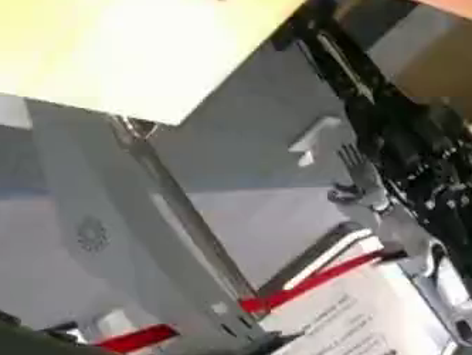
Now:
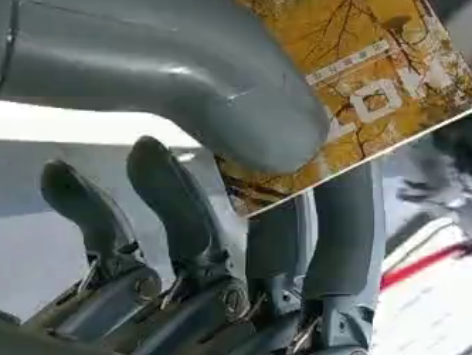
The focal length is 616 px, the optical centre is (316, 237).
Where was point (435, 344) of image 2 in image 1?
[350, 353]
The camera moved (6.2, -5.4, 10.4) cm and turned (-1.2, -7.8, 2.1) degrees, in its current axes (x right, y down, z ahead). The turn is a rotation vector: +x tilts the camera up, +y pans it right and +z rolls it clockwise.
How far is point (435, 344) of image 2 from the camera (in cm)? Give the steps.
Same point in image 1: (350, 353)
Lens distortion: small
Corrected for the turn = (350, 353) rotated by (1.2, 7.8, -2.1) degrees = (439, 339)
Disparity in y = 339 − 344 = -5 px, too small to triangulate
Estimated depth ≈ 820.3 cm
